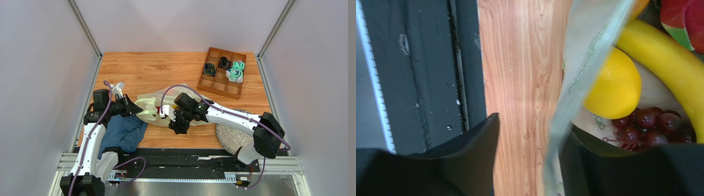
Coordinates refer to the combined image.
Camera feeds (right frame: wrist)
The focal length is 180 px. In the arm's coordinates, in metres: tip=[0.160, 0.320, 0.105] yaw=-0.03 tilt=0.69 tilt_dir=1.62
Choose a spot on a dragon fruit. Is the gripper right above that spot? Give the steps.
Dragon fruit: pixel (683, 18)
Spot straight below the gripper: (532, 97)
Offset right in the picture ≈ 0.134 m
Offset up in the picture ≈ 0.082 m
Picture right, in the arm's axes = (cos(yaw), sin(yaw)) = (cos(-0.03), sin(-0.03)) = (1.000, -0.030)
Picture up, in the arm's axes = (-sin(yaw), cos(yaw)) = (0.030, 1.000)
Move = offset right × picture right + offset up × picture up = 0.134 × (1.000, -0.030) + 0.082 × (0.030, 1.000) = (0.136, 0.078) m
Target = tip + move = (0.160, 0.320) + (0.136, 0.078) = (0.296, 0.398) m
Distance to move = √(0.136² + 0.078²) = 0.157 m
Lined up (within 0.02 m)? 0.157 ≥ 0.02, so no
